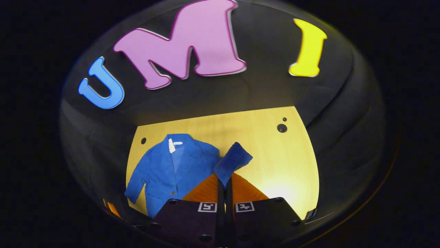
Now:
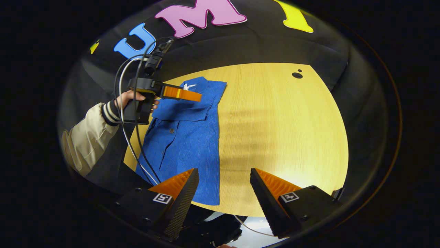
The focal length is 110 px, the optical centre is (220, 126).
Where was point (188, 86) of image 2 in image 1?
[173, 142]
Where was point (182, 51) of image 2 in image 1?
[159, 102]
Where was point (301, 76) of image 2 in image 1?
[285, 129]
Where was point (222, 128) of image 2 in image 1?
hidden
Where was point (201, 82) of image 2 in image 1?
[188, 140]
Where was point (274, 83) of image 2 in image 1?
[260, 143]
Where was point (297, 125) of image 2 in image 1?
[279, 186]
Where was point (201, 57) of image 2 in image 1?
[181, 109]
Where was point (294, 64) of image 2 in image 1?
[279, 108]
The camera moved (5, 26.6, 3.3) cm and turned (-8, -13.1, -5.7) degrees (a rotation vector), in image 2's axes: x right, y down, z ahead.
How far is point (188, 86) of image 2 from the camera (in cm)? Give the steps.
In image 1: (173, 142)
Lens distortion: too large to triangulate
Estimated depth ≈ 58.6 cm
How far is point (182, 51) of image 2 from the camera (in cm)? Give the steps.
In image 1: (159, 102)
Lens distortion: too large to triangulate
Estimated depth ≈ 45.8 cm
